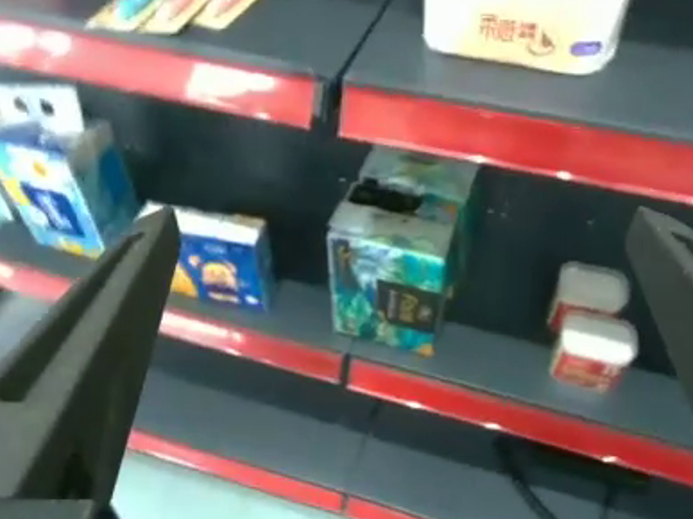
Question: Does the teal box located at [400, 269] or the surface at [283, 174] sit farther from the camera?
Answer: The surface at [283, 174].

